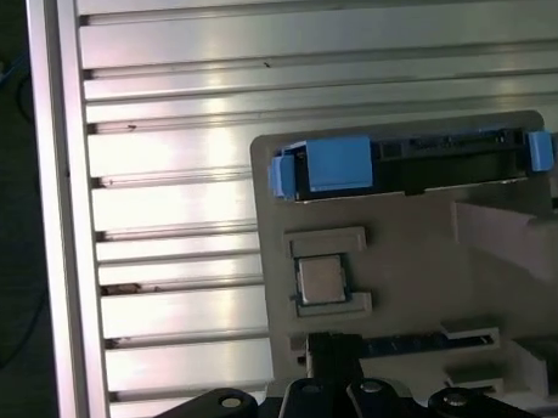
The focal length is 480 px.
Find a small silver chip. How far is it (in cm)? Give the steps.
Position in the image: (321, 276)
Edges: (319, 256), (323, 302)
Apparent size = sqrt((323 - 319)^2 + (302 - 256)^2) = 46 px
True size: about 3.2 cm
Distance = focal length * true size / apparent size = 480 * 3.2 / 46 = 33.4 cm
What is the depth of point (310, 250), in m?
0.34
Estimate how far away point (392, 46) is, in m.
0.36
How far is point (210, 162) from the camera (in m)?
0.35
